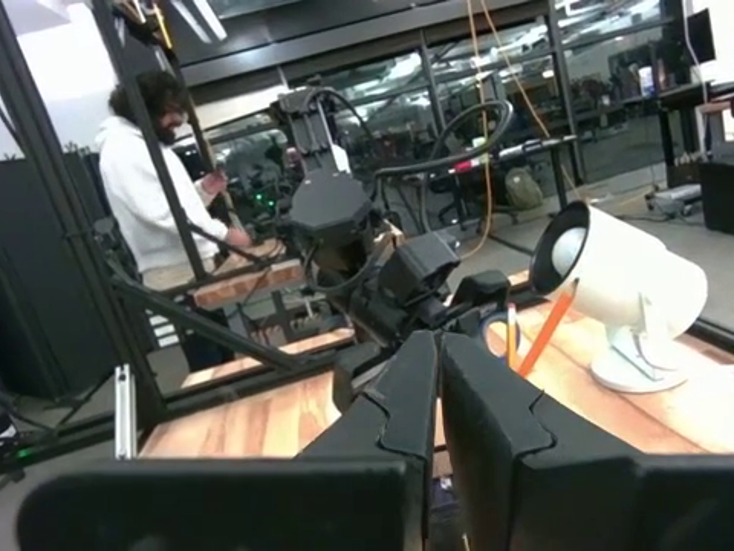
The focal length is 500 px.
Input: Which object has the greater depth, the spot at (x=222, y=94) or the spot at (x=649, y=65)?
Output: the spot at (x=222, y=94)
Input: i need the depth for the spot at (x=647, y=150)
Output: around 4.54 m
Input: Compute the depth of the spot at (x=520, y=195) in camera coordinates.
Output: around 4.49 m
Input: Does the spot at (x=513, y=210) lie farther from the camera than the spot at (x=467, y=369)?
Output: yes
